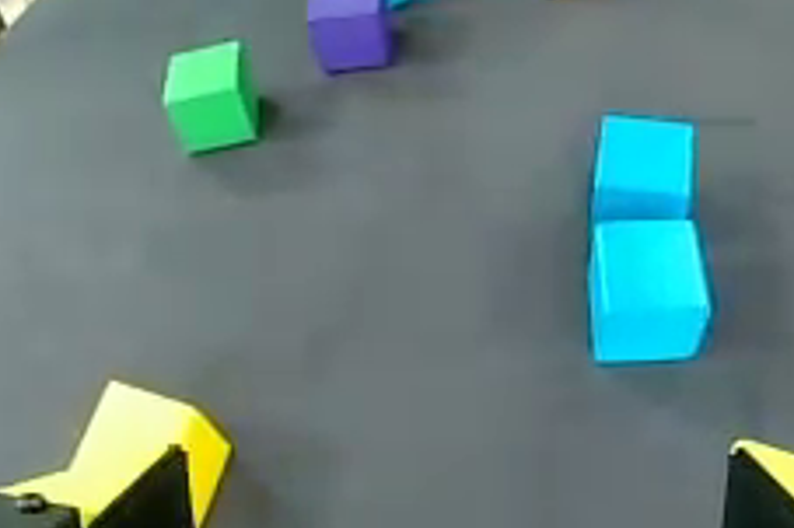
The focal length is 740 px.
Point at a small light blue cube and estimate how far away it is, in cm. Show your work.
Position in the image: (645, 264)
Endpoints: (650, 222), (650, 361)
Size in the image = 361 - 222 = 139 px
True size ≈ 4.0 cm
Depth = focal length × true size / size in the image = 740 × 4.0 / 139 = 21.3 cm
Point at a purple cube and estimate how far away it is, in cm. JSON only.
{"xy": [348, 26], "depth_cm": 29.0}
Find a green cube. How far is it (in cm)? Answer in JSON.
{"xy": [208, 82], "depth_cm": 26.5}
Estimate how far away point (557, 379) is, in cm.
21.1
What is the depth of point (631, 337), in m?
0.201
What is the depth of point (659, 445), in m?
0.194
